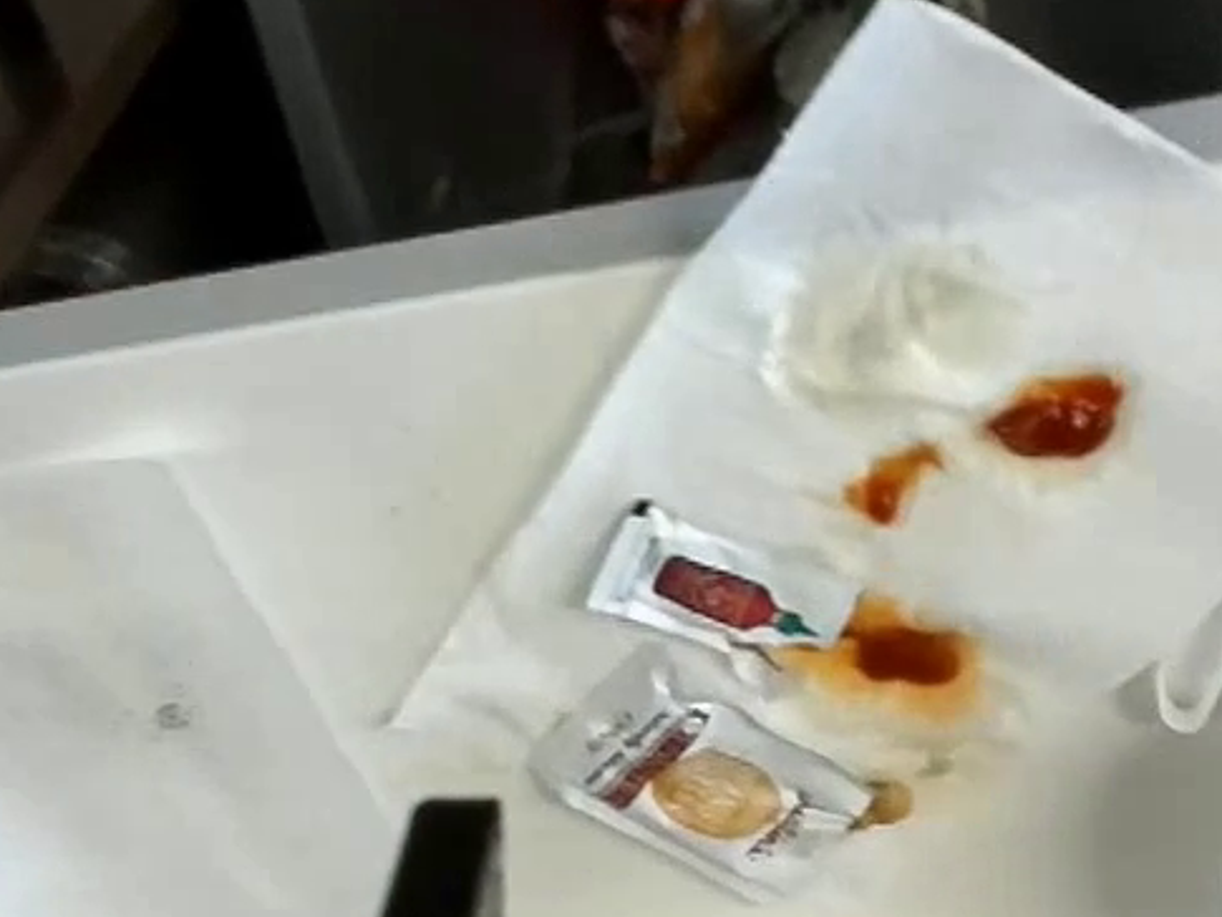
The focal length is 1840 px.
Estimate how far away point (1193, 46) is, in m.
0.75
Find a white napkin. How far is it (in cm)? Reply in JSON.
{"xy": [973, 243], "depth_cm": 47.2}
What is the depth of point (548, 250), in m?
0.50
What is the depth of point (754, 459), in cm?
52.1
